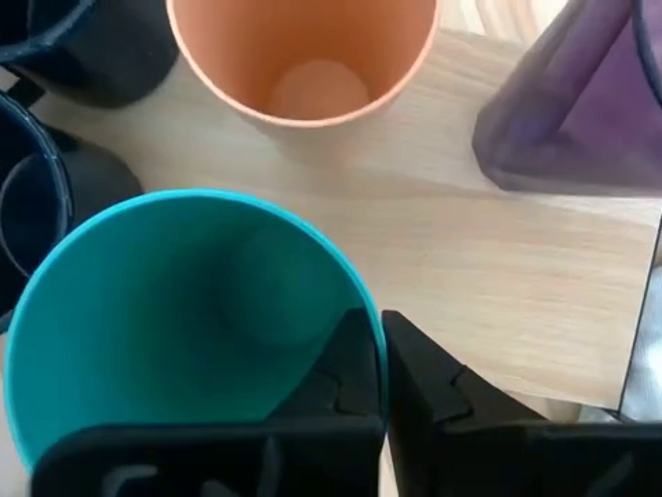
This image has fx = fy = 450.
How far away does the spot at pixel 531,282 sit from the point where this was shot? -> I'd say 27.5 cm.
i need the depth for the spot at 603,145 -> Close to 13.8 cm.
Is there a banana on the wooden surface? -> No, there is not.
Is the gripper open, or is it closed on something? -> The gripper is closed on the rim of the teal cup.
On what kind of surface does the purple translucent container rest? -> The purple translucent container rests on a light wooden surface.
